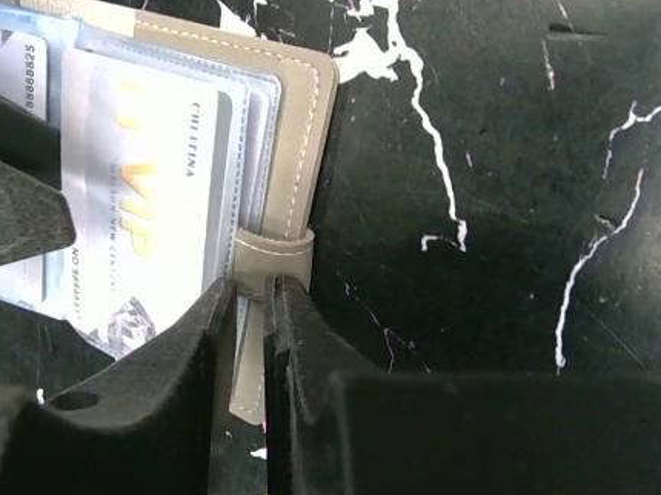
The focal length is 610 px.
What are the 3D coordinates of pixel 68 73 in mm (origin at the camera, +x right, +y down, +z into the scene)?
(-70, -46, 153)

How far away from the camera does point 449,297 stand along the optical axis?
0.140m

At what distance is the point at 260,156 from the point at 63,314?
0.094 meters

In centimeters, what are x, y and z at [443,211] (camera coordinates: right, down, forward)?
(2.4, -0.8, 13.4)

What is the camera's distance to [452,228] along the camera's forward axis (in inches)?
5.30

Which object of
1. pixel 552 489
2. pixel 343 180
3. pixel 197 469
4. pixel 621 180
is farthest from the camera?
pixel 343 180

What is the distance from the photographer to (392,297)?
146 mm

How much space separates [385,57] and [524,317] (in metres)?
0.063

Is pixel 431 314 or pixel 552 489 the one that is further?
pixel 431 314

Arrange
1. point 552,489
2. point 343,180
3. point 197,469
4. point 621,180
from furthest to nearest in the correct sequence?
point 343,180, point 621,180, point 197,469, point 552,489

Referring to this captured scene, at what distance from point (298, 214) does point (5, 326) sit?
0.465 feet

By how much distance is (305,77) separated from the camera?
0.448ft

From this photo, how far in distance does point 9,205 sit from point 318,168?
69 millimetres

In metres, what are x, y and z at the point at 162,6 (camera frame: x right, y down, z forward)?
(-0.043, -0.062, 0.149)

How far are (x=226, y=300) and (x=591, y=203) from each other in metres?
0.076

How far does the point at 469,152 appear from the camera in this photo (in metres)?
0.128

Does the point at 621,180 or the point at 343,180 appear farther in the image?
the point at 343,180

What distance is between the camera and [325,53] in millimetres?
135

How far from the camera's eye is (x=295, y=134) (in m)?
0.141

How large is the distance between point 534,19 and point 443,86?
0.83 inches

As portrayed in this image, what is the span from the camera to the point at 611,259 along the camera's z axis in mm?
123

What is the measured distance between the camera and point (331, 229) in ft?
0.484

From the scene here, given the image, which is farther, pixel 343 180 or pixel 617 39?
pixel 343 180
